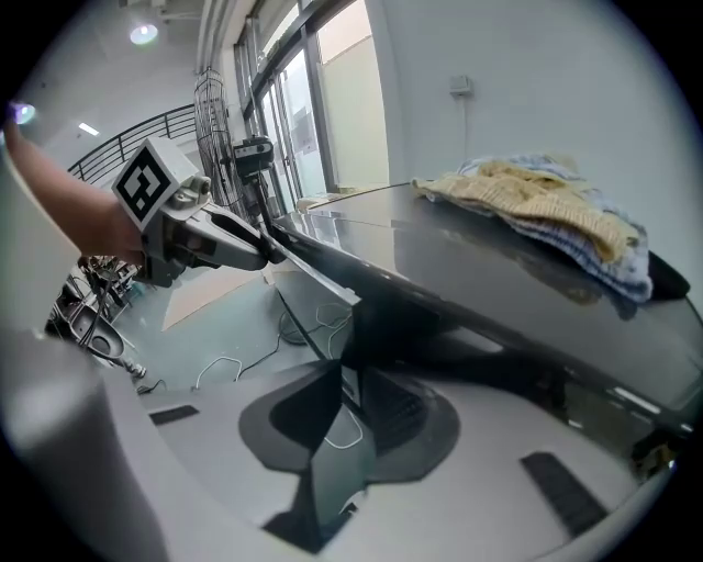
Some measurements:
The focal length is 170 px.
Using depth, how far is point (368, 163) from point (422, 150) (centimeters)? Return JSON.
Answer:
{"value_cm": 73.1}
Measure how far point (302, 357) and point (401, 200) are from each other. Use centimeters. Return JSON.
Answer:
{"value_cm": 98.5}
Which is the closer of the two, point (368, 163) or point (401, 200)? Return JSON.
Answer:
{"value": "point (401, 200)"}
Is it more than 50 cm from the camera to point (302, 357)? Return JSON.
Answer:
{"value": true}
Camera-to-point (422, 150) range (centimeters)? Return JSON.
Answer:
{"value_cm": 59.9}
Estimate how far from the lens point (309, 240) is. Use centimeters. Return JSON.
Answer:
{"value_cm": 12.3}
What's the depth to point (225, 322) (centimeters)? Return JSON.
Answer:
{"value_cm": 120.3}
